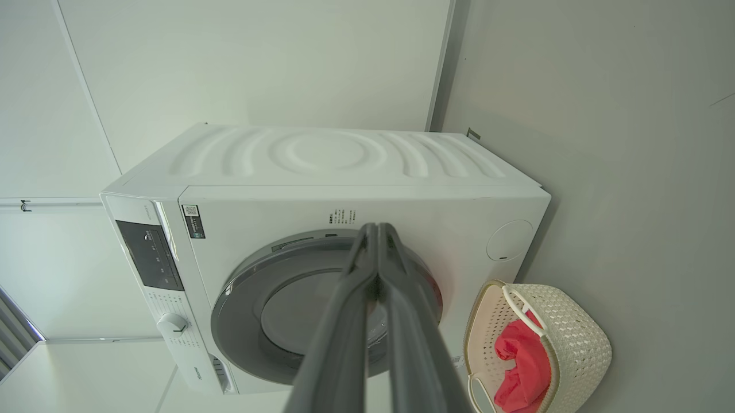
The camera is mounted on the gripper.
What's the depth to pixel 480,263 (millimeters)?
546
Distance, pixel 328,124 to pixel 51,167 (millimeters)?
929
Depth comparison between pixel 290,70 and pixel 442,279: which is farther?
pixel 290,70
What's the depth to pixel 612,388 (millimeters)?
424
